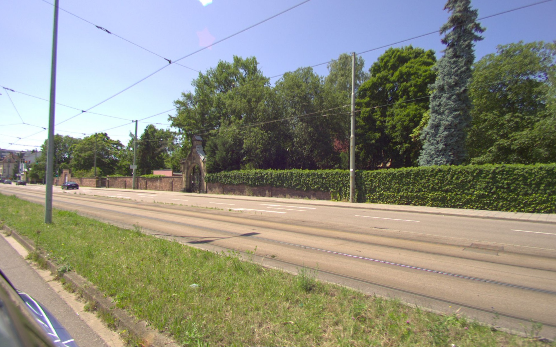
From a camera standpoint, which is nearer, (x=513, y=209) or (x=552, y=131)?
(x=513, y=209)

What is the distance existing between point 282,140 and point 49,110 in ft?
81.1

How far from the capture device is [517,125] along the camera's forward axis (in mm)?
21905

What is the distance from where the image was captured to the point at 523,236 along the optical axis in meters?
8.64

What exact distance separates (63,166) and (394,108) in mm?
82907

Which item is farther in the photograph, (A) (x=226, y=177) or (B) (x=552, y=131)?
(A) (x=226, y=177)

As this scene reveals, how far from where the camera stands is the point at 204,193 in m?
32.4

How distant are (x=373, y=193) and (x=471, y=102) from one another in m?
8.23

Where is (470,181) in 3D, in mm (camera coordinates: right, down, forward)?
(11094, 511, 16271)

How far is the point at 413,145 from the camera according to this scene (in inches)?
1329

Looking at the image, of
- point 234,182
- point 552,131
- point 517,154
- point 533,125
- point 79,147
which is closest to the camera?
point 552,131

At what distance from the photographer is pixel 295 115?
1401 inches

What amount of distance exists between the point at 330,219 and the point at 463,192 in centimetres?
934

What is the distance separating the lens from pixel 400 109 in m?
34.8

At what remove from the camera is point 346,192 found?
21.3 metres

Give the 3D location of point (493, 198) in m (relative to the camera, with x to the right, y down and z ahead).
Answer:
(11.84, 1.35, 15.60)

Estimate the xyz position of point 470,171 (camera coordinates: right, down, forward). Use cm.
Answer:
(1105, -9, 1620)

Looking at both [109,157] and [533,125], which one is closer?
[533,125]

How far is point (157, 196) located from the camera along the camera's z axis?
29450mm

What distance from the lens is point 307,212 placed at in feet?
48.4

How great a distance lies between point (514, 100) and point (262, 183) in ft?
68.4

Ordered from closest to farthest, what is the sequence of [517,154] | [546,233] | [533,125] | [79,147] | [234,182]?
[546,233] → [517,154] → [533,125] → [234,182] → [79,147]

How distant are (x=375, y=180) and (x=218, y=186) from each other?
1741 cm
